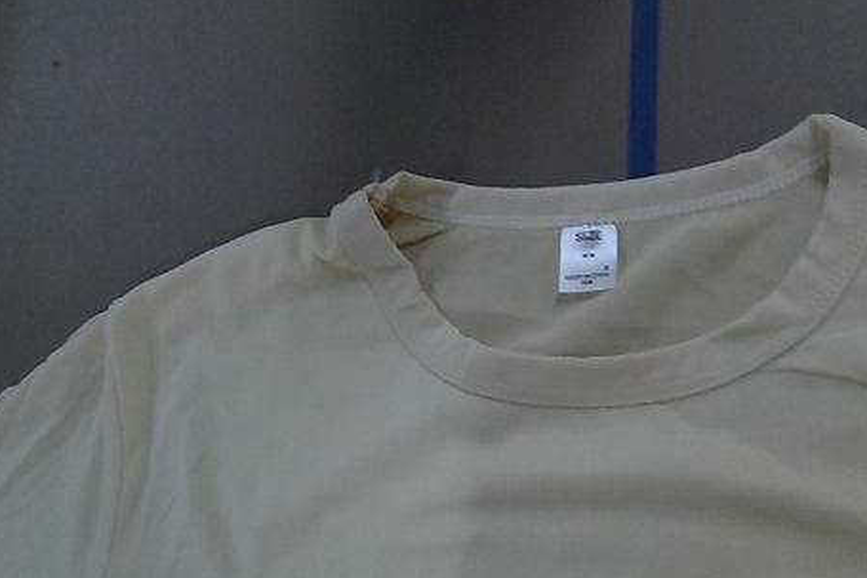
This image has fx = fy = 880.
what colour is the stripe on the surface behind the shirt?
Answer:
dark blue
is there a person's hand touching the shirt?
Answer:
no, there's no hand in view
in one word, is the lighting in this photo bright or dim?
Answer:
dim
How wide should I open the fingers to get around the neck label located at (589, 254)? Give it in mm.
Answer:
Edge to edge, the neck label located at (589, 254) spans 22 millimetres.
